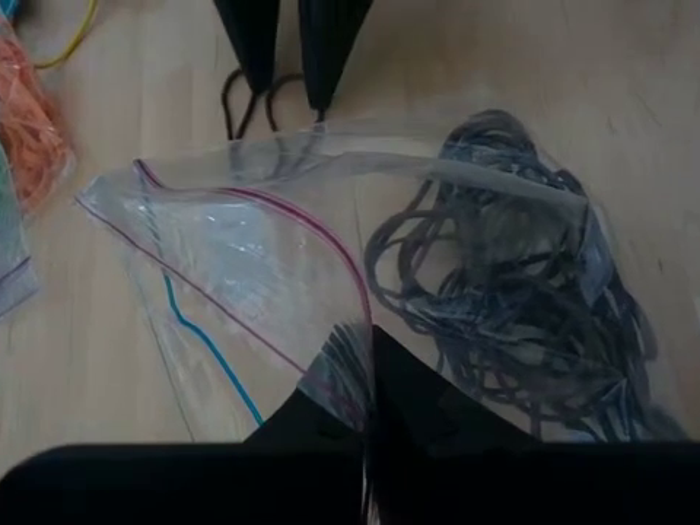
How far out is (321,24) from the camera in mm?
197

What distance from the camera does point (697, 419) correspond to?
0.154 meters

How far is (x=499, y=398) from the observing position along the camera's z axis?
17.8 cm

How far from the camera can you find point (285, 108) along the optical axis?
0.250 meters

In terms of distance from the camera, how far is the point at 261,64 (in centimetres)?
24.6

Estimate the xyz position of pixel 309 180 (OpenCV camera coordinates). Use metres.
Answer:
(-0.020, -0.041, 0.233)

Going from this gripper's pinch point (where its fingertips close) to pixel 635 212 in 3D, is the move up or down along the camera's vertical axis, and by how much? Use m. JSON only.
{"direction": "up", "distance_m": 0.038}

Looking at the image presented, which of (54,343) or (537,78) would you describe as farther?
(54,343)

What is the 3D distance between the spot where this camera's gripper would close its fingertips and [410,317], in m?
0.089

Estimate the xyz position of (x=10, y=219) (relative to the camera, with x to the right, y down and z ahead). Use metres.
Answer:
(-0.244, -0.031, 0.324)

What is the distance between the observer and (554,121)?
0.624 ft

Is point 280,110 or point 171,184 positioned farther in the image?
point 171,184

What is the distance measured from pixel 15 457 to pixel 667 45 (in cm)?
40.6

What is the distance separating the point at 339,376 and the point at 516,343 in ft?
0.387

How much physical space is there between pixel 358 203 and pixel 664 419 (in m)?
0.141

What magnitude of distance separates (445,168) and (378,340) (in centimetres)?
12.3

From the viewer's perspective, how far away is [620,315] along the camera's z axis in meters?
0.167

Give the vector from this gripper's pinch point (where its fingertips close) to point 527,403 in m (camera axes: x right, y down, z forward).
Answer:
(0.060, 0.031, 0.064)

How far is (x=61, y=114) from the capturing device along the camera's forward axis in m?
0.340

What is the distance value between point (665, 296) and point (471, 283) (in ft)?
0.208

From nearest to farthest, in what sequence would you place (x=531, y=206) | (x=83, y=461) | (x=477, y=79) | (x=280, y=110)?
(x=83, y=461), (x=531, y=206), (x=477, y=79), (x=280, y=110)

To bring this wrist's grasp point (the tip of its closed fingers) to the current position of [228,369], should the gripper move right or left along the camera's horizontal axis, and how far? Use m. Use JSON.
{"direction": "left", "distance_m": 0.065}

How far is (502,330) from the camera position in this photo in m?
0.180

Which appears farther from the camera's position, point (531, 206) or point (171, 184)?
point (171, 184)

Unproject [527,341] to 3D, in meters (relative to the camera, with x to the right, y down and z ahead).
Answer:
(0.065, 0.029, 0.176)

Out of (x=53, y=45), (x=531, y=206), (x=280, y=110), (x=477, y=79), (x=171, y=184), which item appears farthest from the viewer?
(x=53, y=45)

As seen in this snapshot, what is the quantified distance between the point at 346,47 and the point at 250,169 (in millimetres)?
79
